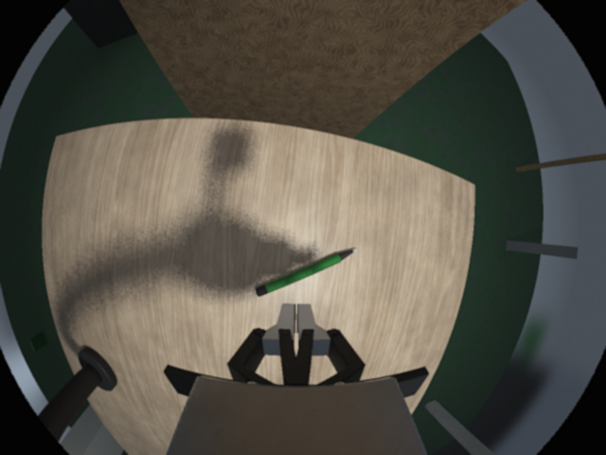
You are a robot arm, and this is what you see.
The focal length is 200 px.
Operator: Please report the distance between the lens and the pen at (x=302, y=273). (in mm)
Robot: 209
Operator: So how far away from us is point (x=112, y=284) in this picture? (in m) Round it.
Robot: 0.18
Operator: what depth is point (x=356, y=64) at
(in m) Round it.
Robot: 0.42
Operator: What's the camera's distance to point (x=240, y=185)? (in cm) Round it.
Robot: 21
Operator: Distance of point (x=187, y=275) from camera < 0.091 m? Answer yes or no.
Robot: no
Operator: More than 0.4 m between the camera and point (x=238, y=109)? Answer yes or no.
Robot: yes
